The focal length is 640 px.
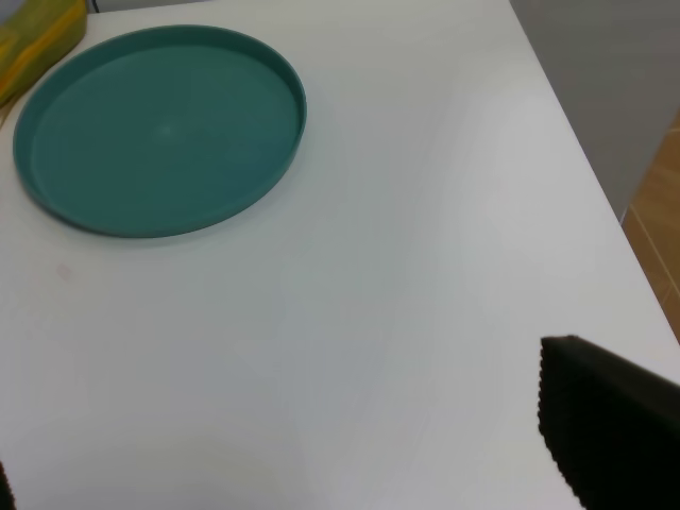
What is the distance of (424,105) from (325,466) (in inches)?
10.53

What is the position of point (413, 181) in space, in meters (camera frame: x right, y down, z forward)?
(0.049, -0.050, 0.413)

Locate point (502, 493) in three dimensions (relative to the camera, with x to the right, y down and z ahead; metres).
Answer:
(0.075, 0.107, 0.296)

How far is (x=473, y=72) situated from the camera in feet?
1.578

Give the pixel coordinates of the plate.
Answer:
(159, 126)

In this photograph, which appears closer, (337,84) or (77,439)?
(77,439)

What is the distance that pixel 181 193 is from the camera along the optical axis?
0.412m

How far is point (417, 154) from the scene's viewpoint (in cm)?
42.8

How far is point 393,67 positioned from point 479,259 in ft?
0.613

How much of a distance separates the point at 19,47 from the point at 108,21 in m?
0.083

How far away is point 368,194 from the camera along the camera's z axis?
406 millimetres

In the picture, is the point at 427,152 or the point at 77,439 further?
the point at 427,152

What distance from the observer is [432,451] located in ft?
1.007

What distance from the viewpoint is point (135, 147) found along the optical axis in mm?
438

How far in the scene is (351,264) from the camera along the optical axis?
373mm

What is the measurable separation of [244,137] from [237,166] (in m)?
0.028

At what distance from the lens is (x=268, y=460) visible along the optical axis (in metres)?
0.305
